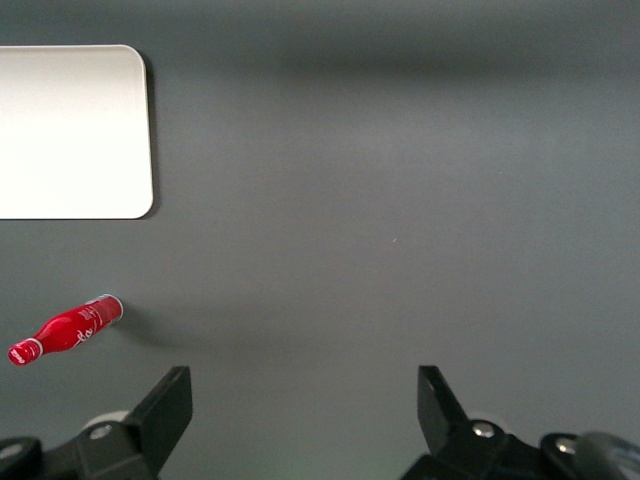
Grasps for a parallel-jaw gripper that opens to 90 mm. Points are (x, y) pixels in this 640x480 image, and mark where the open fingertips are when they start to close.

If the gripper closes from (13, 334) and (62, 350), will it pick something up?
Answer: Yes

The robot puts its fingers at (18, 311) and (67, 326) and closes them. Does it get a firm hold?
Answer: No

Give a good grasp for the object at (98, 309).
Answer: [[32, 327], [52, 358]]

